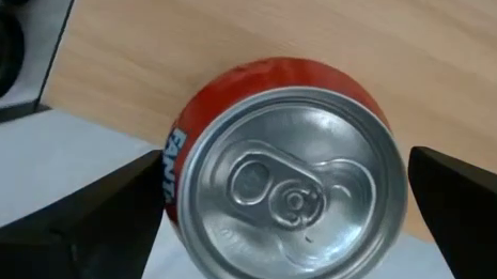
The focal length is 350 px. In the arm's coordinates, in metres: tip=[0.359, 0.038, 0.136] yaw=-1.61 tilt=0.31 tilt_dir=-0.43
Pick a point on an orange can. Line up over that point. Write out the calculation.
Orange can: at (285, 185)
Going straight down, the gripper lands at: (287, 170)
Offset right in the picture ≈ -0.005 m
Offset up in the picture ≈ 0.002 m
Picture right, in the arm's axes = (cos(yaw), sin(yaw)) = (cos(-1.61), sin(-1.61)) = (-0.039, -0.999)
Picture up, in the arm's axes = (-sin(yaw), cos(yaw)) = (0.999, -0.039)
Move = offset right × picture right + offset up × picture up = -0.005 × (-0.039, -0.999) + 0.002 × (0.999, -0.039) = (0.002, 0.005) m
Target = tip + move = (0.359, 0.038) + (0.002, 0.005) = (0.361, 0.043) m
Length of the move = √(0.002² + 0.005²) = 0.005 m
Lined up to begin with (within 0.02 m)? 0.005 < 0.02, so yes
